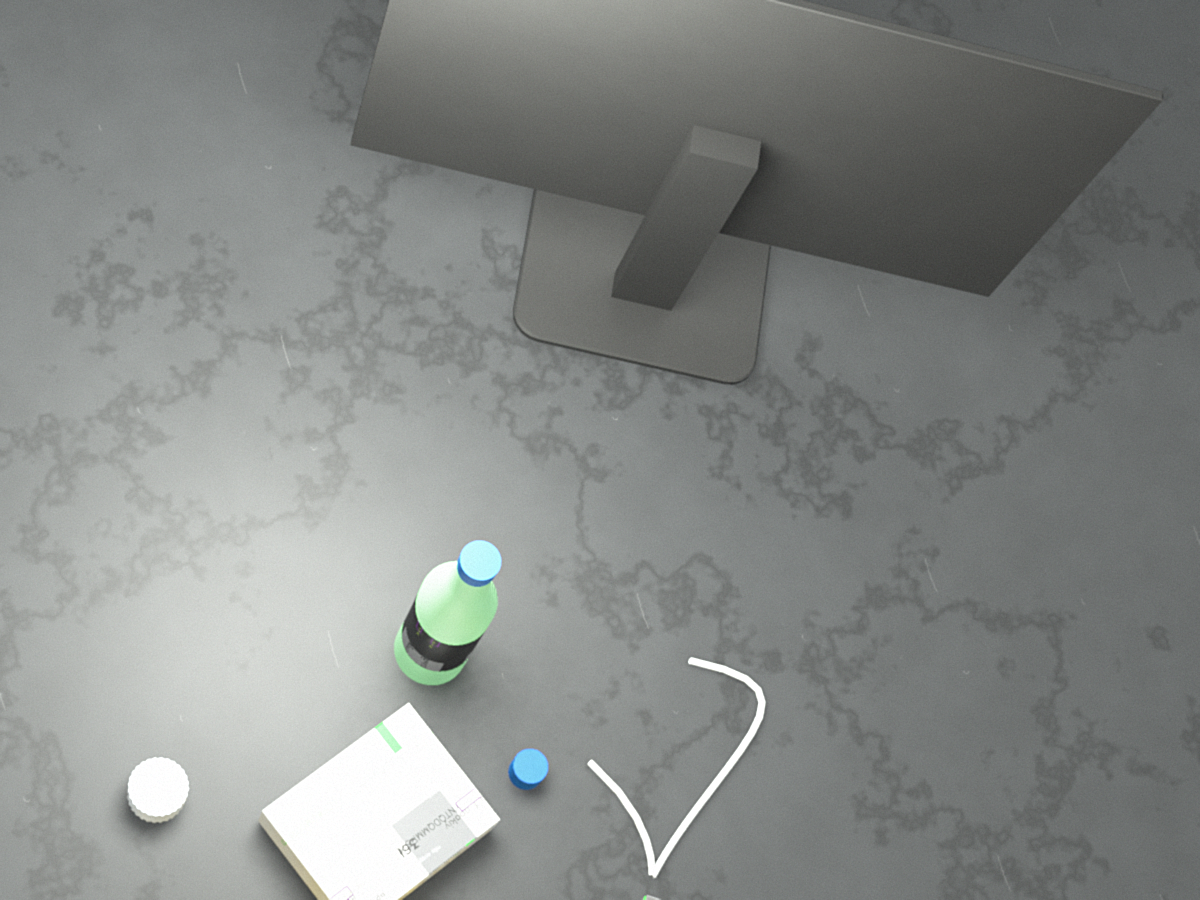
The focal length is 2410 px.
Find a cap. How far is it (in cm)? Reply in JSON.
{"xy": [157, 790], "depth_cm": 185.6}
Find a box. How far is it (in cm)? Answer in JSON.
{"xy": [379, 815], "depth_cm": 187.6}
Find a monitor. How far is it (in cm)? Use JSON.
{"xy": [733, 154], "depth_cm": 187.8}
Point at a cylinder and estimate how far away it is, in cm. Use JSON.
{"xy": [528, 769], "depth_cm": 193.0}
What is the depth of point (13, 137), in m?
2.053
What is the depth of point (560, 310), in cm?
209.9
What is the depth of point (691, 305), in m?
2.130
